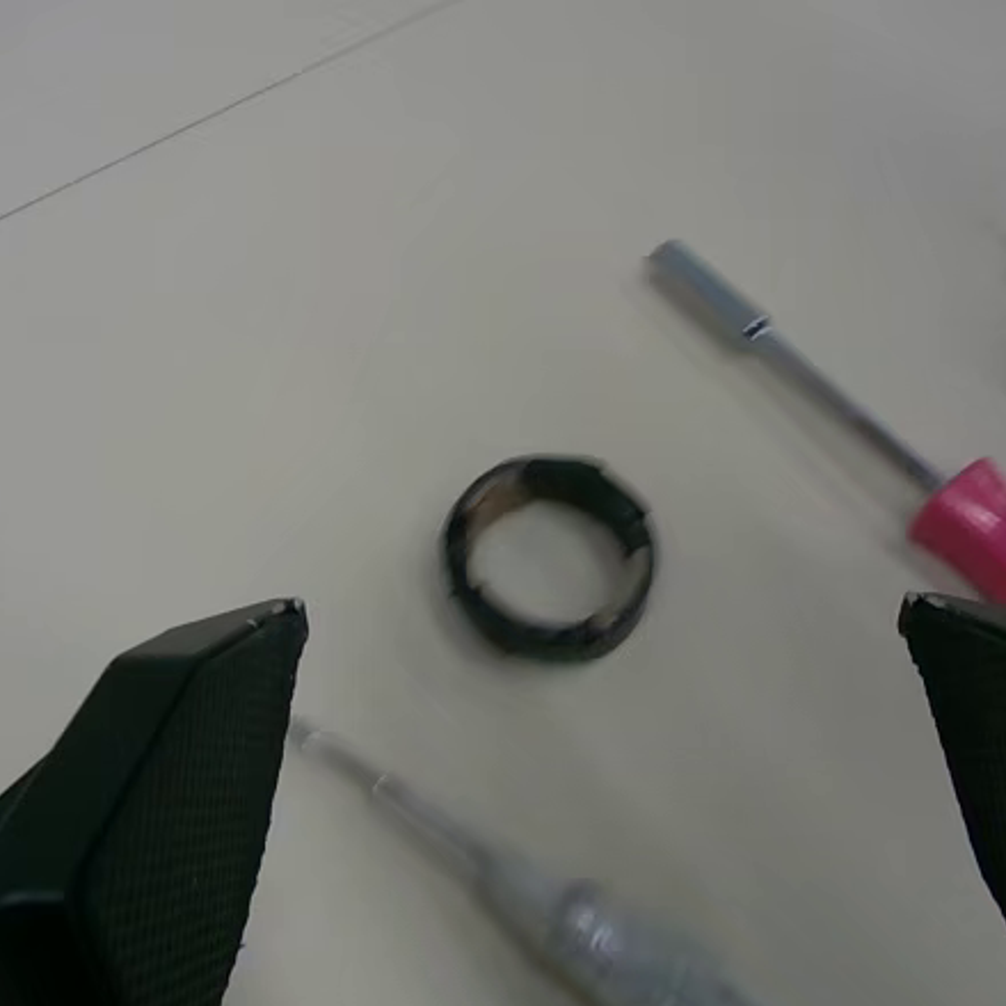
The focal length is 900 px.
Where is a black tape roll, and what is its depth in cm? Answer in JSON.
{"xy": [572, 481], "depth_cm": 19.9}
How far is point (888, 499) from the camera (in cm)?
21.3
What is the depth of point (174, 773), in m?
0.07
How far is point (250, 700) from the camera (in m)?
0.09
